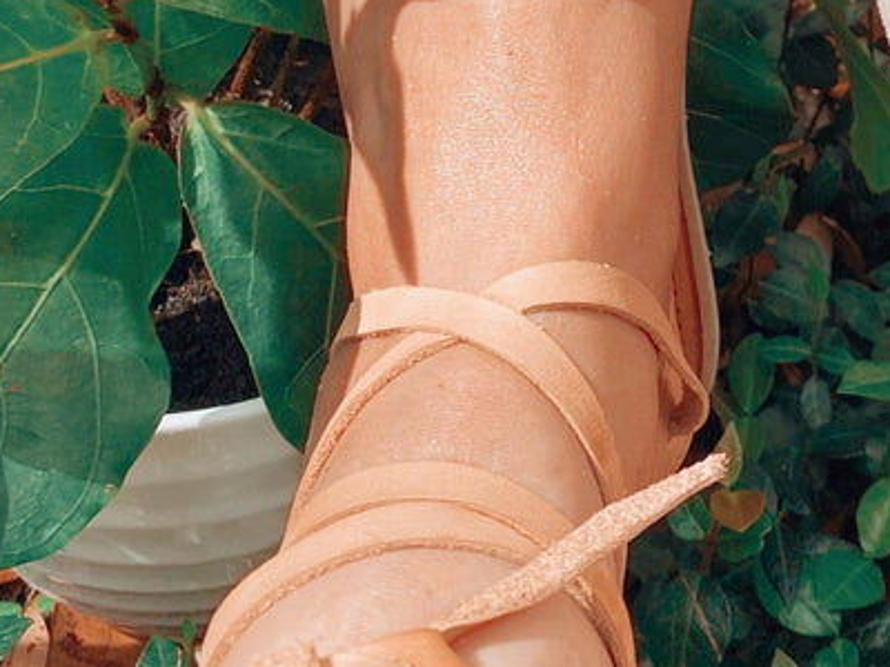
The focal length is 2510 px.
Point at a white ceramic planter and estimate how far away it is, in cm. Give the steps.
Position in the image: (181, 523)
Opposite edges: (81, 612), (279, 434)
Size in the image = √((279 − 81)² + (612 − 434)²) = 266 px
True size ≈ 6.4 cm
Distance = focal length × true size ÷ size in the image = 2510 × 6.4 ÷ 266 = 60.4 cm
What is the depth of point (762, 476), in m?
0.654
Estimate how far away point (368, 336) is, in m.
0.558
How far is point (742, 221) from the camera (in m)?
0.693
